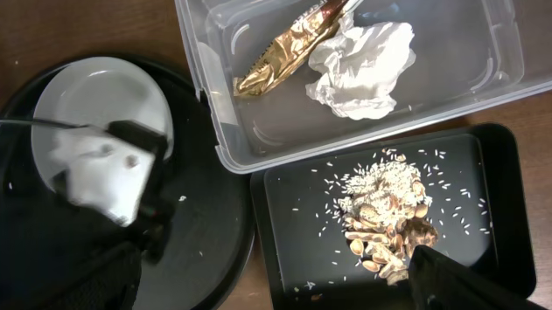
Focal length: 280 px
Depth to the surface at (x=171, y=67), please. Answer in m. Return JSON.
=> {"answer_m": 0.330}
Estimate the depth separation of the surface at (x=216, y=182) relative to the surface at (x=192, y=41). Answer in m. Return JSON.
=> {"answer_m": 0.104}
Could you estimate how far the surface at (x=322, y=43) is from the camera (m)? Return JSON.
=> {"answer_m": 0.304}
